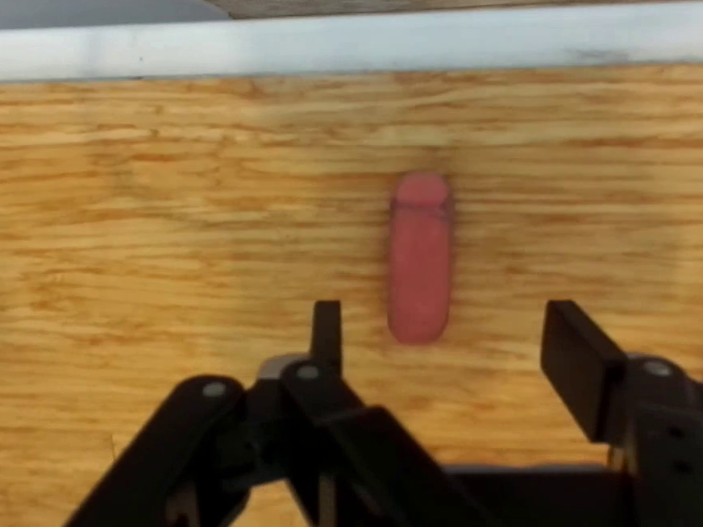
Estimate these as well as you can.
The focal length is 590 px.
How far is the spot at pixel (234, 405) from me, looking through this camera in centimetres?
around 11.1 cm
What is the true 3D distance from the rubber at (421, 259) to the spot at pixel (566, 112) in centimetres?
around 6.4 cm
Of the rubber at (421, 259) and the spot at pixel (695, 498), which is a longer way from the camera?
the rubber at (421, 259)
